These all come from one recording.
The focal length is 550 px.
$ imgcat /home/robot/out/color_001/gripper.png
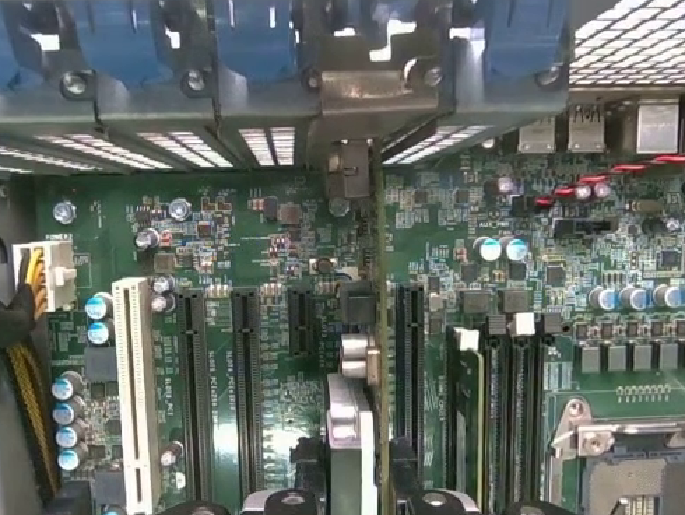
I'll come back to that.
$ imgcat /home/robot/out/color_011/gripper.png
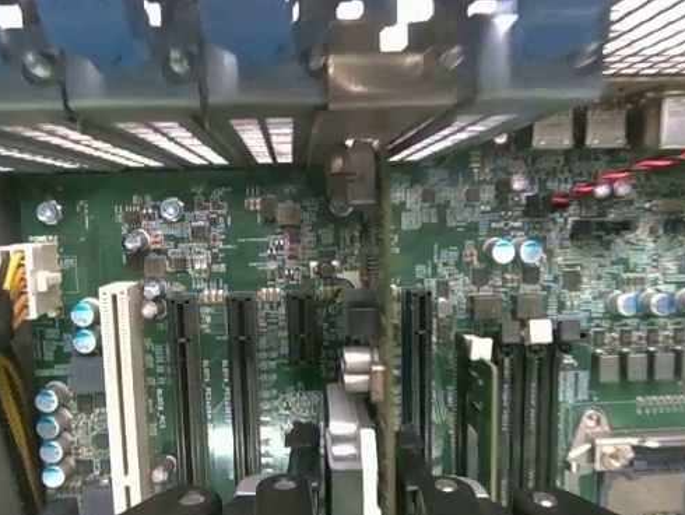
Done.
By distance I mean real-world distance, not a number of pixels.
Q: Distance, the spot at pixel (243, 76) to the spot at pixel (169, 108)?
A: Straight line: 1.3 cm.
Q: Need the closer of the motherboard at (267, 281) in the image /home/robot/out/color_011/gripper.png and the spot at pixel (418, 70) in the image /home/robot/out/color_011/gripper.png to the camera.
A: The spot at pixel (418, 70) in the image /home/robot/out/color_011/gripper.png, by the look of it.
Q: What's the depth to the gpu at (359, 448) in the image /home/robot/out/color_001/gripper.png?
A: The depth is 13.8 cm.
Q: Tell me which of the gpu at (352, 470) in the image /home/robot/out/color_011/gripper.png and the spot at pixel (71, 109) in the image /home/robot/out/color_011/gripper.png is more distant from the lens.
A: The gpu at (352, 470) in the image /home/robot/out/color_011/gripper.png, I'd say.
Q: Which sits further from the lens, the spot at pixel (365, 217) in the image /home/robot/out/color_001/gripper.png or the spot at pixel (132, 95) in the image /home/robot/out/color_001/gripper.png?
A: It would be the spot at pixel (365, 217) in the image /home/robot/out/color_001/gripper.png.
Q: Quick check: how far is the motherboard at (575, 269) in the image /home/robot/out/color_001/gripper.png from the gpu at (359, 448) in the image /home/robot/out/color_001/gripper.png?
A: ~12.5 cm
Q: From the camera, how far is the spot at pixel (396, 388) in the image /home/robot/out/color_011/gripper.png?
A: Around 19.9 cm.
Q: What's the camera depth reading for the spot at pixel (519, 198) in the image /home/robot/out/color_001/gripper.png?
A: Roughly 21.3 cm from the viewpoint.
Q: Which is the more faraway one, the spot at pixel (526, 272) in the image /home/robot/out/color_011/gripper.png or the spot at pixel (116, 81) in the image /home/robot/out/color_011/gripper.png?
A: The spot at pixel (526, 272) in the image /home/robot/out/color_011/gripper.png is farther.
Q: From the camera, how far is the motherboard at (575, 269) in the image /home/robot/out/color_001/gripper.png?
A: 21.7 cm.
